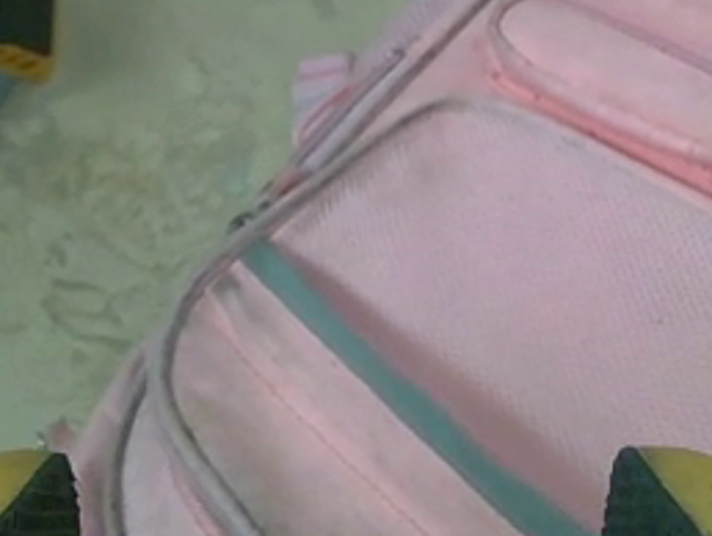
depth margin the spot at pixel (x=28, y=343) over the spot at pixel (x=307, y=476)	13.7 cm
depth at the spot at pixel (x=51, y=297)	43.0 cm
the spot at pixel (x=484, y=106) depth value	33.4 cm
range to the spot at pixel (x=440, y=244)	30.8 cm
